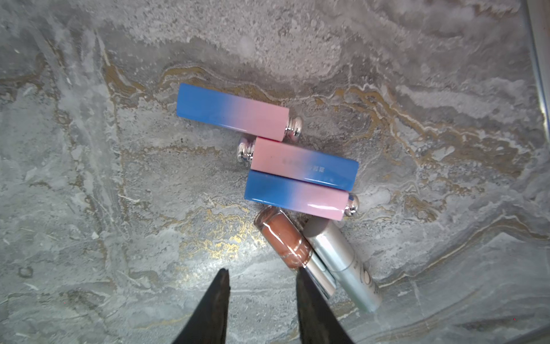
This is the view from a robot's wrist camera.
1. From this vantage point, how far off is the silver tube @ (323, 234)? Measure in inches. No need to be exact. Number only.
5
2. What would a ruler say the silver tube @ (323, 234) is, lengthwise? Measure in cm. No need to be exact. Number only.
8
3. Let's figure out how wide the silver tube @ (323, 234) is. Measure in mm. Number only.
23
